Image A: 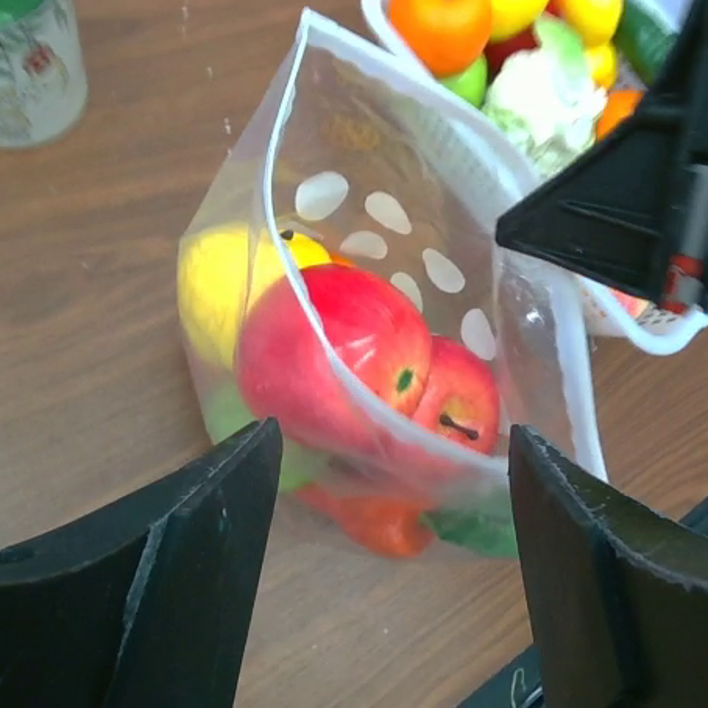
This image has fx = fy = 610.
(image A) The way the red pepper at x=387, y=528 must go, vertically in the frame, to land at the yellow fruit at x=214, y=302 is up.
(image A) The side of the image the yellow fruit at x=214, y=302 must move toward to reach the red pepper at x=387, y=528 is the right.
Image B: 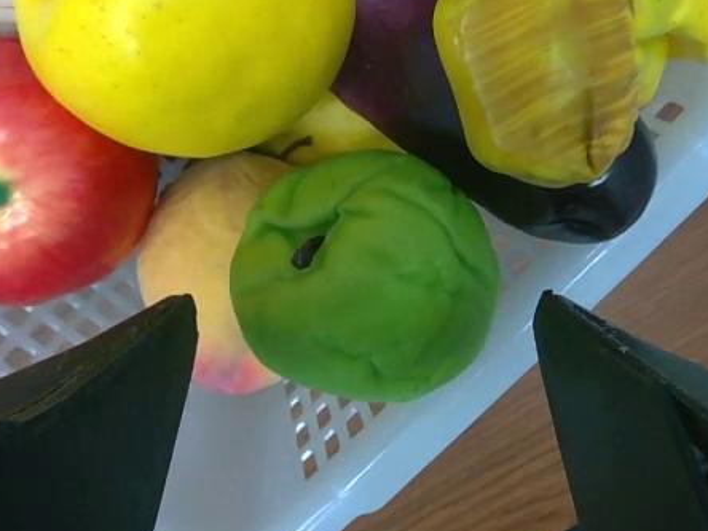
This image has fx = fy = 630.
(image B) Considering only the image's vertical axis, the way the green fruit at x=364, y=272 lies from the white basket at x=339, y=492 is up.
